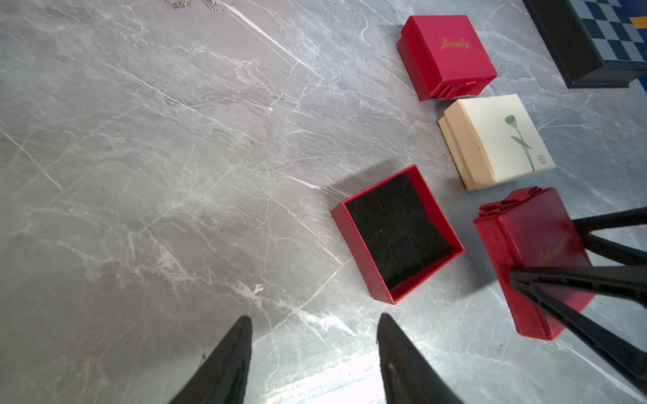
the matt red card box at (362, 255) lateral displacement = right by 3.7 cm
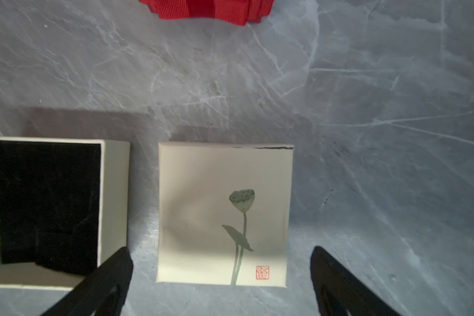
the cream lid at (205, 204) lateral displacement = left by 1.1 cm
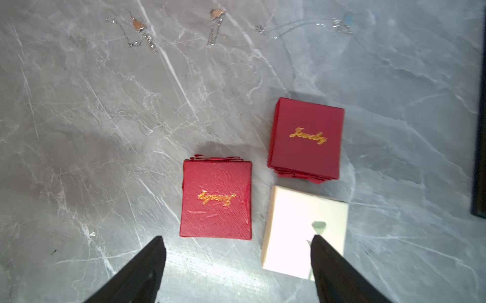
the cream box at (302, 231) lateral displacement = right by 7.3 cm
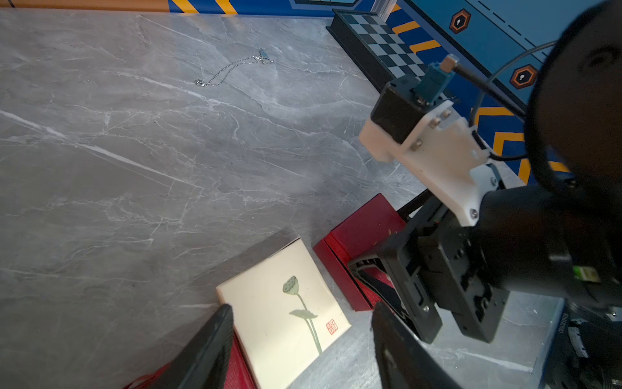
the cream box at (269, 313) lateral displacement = left by 2.9 cm
